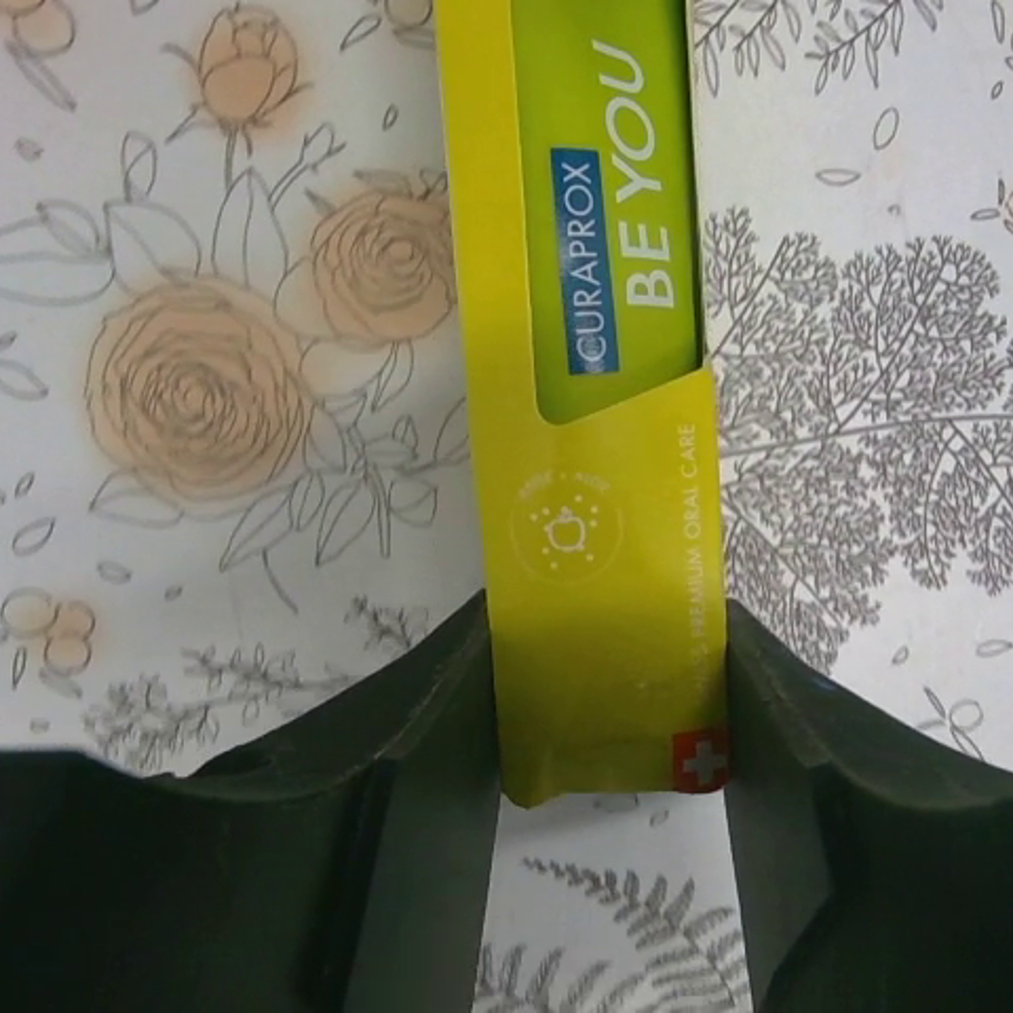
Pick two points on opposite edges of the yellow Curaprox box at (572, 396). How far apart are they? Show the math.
Physical size ≈ 3.4 cm
Opposite edges: (470, 405), (712, 386)
Apparent size = √((712 − 470)² + (405 − 386)²) = 243 px
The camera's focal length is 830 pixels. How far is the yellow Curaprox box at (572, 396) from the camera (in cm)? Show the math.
Depth = focal length × physical size / apparent size = 830 × 3.4 / 243 = 11.6 cm
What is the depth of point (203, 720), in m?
0.15
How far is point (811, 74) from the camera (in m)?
0.15
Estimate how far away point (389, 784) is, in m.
0.07
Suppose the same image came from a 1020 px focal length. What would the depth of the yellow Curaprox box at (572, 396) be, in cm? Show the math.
Depth = focal length × physical size / apparent size = 1020 × 3.4 / 243 = 14.3 cm
